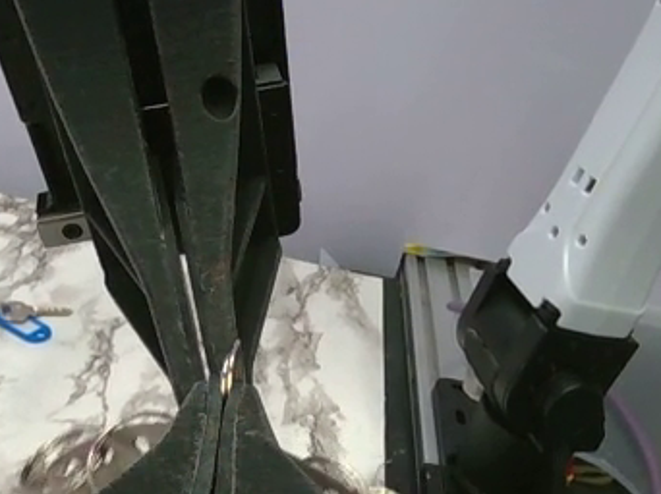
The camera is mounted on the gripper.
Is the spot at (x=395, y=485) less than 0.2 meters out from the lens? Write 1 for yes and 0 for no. 0
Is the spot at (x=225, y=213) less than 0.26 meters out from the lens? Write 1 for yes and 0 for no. 1
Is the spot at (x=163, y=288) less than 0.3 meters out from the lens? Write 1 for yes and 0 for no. 1
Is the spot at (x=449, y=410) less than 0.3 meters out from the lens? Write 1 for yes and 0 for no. 0
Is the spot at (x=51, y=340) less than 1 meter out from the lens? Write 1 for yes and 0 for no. 1
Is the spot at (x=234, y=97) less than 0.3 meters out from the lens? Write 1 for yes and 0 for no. 1
